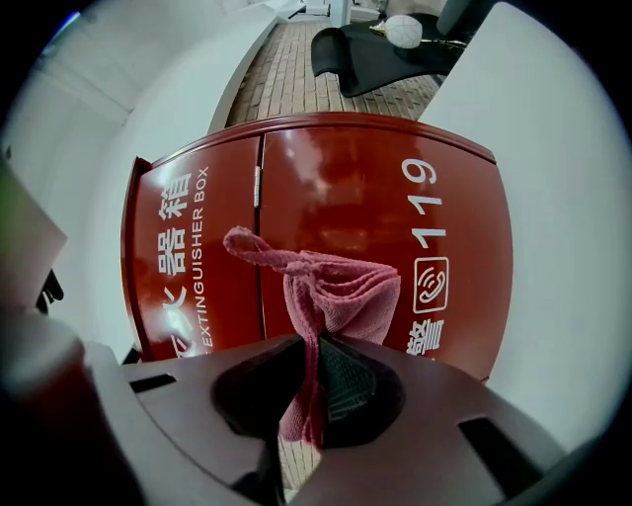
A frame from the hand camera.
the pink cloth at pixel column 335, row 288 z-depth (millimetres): 106
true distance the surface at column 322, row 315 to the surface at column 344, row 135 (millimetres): 150
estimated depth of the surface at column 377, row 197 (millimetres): 106
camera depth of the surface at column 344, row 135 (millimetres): 107
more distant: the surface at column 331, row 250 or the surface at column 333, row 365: surface at column 331, row 250
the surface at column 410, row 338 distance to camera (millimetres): 106
